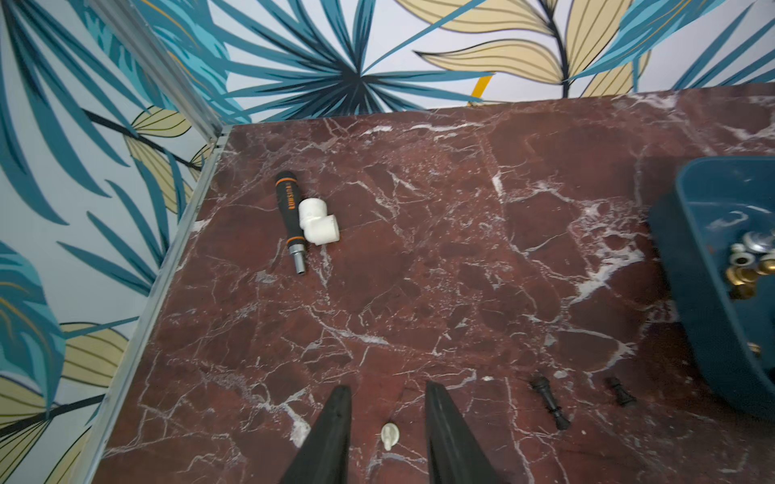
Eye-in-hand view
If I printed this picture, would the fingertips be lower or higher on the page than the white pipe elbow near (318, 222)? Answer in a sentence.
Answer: The fingertips are lower in the picture.
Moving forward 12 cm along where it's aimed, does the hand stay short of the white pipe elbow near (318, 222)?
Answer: Yes
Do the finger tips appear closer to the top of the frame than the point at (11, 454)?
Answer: Yes.
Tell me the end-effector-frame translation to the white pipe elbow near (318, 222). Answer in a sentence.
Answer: In the end effector's own frame, reaching the white pipe elbow near (318, 222) takes a move of 3.5 in to the left, 2.1 in down and 10.5 in forward.
